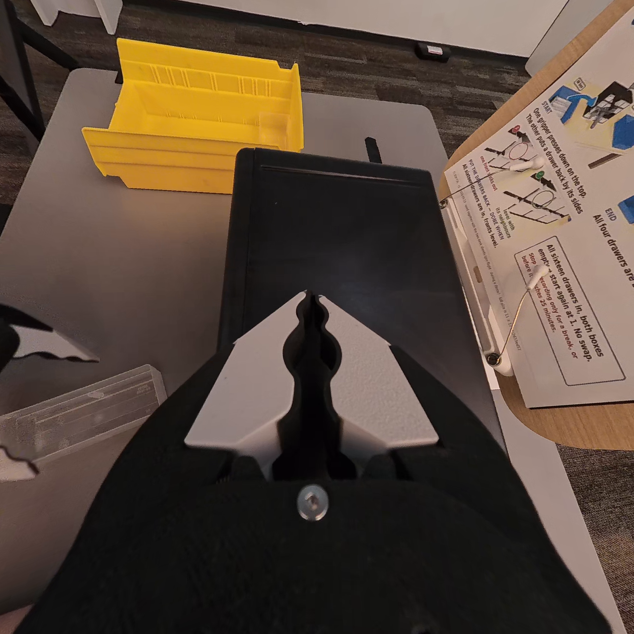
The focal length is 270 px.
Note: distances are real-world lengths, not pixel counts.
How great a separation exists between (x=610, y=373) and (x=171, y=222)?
533 millimetres

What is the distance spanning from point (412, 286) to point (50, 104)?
226.9cm

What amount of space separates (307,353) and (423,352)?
71 mm

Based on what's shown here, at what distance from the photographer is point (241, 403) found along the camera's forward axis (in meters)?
0.074

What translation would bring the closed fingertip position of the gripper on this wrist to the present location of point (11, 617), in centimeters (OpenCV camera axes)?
(-26.1, 27.2, 7.5)

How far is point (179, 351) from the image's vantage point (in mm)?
345

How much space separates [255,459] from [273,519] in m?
0.019

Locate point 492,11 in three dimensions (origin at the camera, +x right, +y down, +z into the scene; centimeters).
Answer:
(138.7, -241.8, 210.6)

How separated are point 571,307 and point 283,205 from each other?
24.6cm

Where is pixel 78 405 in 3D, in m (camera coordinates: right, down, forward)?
(-0.274, 0.101, 0.306)

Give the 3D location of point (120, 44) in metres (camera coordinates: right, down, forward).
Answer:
(-0.302, -0.419, 0.408)

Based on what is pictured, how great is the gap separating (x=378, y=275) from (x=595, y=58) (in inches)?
10.87

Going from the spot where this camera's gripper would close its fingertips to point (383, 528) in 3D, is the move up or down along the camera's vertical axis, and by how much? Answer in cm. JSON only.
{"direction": "down", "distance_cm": 5.0}

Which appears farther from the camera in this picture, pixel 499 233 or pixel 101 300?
pixel 101 300

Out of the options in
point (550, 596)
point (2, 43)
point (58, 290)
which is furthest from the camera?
point (2, 43)

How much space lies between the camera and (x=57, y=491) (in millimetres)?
275

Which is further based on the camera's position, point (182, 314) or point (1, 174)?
point (1, 174)

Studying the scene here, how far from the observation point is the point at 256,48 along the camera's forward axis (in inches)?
75.49

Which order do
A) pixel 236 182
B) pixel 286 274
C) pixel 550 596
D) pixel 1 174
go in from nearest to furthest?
1. pixel 550 596
2. pixel 286 274
3. pixel 236 182
4. pixel 1 174

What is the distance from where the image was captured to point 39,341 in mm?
225

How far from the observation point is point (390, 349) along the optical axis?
0.093 meters

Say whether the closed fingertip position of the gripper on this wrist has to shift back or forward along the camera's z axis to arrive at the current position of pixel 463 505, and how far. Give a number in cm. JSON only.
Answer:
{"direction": "back", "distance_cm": 10.3}

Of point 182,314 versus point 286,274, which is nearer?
point 286,274

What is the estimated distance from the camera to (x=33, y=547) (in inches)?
10.08

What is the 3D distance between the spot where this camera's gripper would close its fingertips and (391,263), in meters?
0.065

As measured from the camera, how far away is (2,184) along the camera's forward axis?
1209 mm

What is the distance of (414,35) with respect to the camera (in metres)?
2.187
